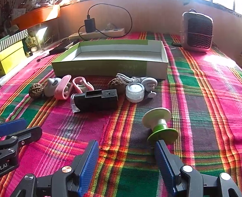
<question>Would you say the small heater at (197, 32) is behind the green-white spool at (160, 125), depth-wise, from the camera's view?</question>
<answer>yes</answer>
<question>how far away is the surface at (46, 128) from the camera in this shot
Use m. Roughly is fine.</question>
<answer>0.17</answer>
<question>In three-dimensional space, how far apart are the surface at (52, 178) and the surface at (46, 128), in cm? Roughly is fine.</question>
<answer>13</answer>
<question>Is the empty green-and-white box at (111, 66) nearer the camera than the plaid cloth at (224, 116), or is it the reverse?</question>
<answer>plaid cloth</answer>
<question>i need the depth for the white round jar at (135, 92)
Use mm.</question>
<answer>188</answer>
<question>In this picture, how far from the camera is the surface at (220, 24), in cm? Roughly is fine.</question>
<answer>45</answer>
